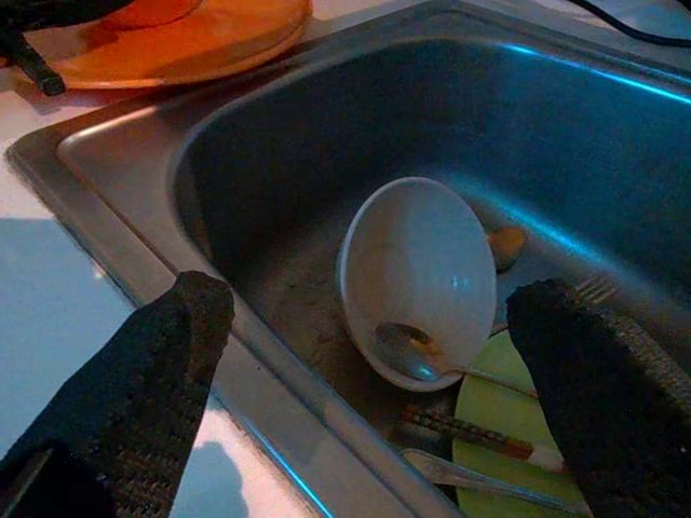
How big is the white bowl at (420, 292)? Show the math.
True size ~ 16.4 cm
Edge pixels: (394, 181), (443, 387)
Size in the image = sqrt((443 - 394)**2 + (387 - 181)**2) = 212 px
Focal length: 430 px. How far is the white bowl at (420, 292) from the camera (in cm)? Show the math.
Distance from the camera = focal length * true size / size in the image = 430 * 16.4 / 212 = 33.3 cm
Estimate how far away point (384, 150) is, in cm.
43.0
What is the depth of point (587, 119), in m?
0.373
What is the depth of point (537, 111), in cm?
39.6
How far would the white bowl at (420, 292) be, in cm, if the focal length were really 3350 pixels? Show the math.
Distance from the camera = focal length * true size / size in the image = 3350 * 16.4 / 212 = 259.2 cm
